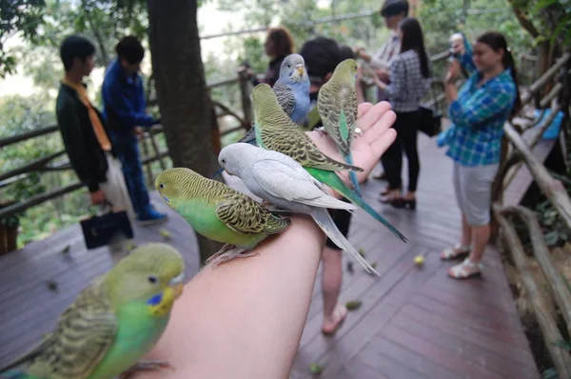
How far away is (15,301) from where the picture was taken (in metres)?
3.67

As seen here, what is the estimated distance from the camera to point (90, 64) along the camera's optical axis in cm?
316

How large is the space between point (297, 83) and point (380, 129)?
0.60m

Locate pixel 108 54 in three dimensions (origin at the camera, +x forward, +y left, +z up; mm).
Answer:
(5570, 2601, 1984)

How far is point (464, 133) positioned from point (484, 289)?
141 cm

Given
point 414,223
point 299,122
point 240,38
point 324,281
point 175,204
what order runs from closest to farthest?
point 175,204 < point 299,122 < point 324,281 < point 414,223 < point 240,38

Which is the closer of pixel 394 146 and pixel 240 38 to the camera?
pixel 394 146

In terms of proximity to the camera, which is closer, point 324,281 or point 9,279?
point 324,281

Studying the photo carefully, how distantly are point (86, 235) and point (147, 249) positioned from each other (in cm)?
236

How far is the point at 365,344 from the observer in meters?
2.92

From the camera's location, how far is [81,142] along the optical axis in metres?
3.05

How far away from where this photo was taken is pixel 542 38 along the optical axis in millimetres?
4387

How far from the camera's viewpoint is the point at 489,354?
2736mm

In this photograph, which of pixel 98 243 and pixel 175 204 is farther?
pixel 98 243

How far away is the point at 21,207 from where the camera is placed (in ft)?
14.5

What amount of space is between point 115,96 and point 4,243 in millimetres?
2254

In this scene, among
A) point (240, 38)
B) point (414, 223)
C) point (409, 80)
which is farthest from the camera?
point (240, 38)

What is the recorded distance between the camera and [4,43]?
2389mm

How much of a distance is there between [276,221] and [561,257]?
3.50m

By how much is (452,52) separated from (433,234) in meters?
1.97

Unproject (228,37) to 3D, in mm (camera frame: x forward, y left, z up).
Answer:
(8523, 1276, 3422)

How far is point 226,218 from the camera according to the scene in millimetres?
1311

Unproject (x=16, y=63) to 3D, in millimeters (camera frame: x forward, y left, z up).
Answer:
(2740, 1948, 914)
